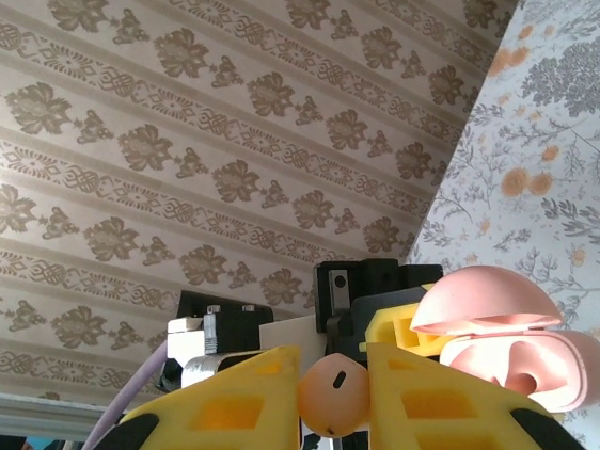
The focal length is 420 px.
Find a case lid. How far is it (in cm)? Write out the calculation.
Pixel: (479, 301)
Edges: (419, 303), (547, 296)
Size in pixels = √((547 - 419)² + (303 - 296)²) = 128 px
True size ≈ 3.6 cm
Depth = focal length · true size / size in pixels = 420 · 3.6 / 128 = 11.8 cm
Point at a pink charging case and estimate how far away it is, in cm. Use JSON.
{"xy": [496, 312], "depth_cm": 10.9}
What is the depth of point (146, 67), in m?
0.565
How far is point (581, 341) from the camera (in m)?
0.108
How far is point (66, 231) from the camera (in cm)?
57.6
